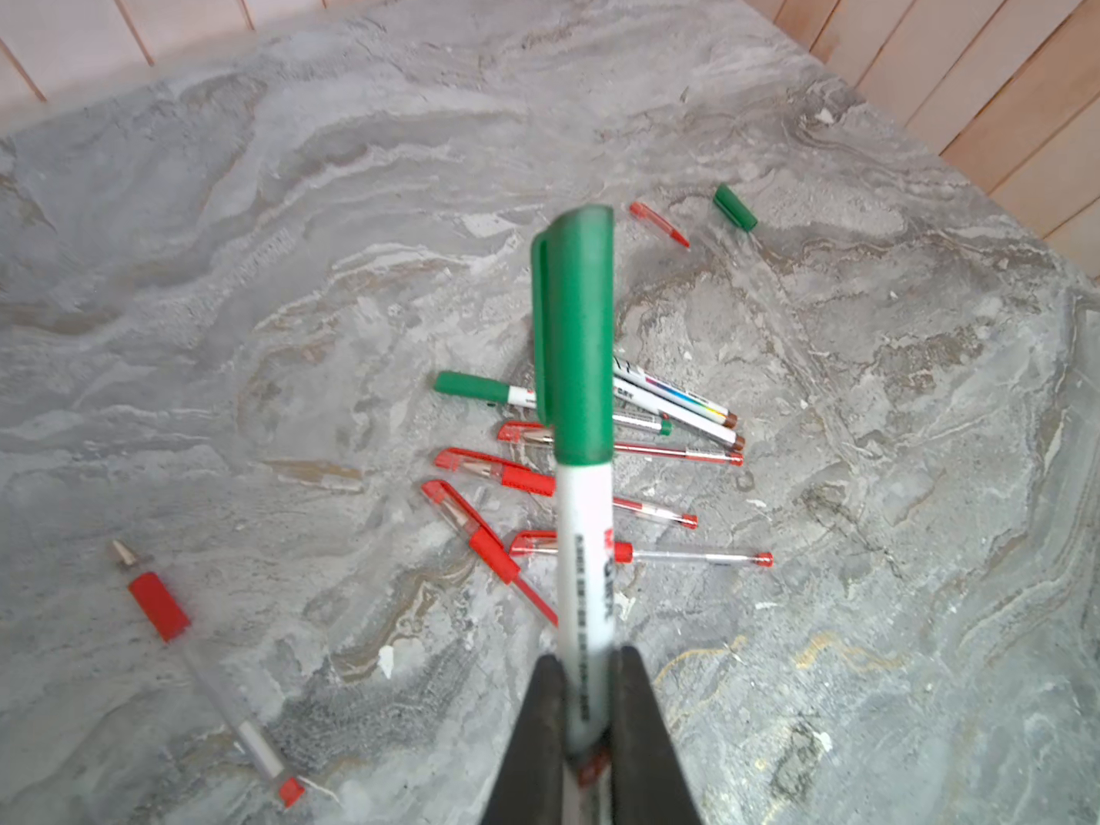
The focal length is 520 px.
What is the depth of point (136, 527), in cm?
24.4
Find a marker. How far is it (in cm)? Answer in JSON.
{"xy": [455, 382], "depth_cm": 29.7}
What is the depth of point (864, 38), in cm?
57.3
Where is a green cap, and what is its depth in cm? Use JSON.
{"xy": [567, 251], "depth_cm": 8.9}
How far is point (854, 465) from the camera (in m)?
0.34
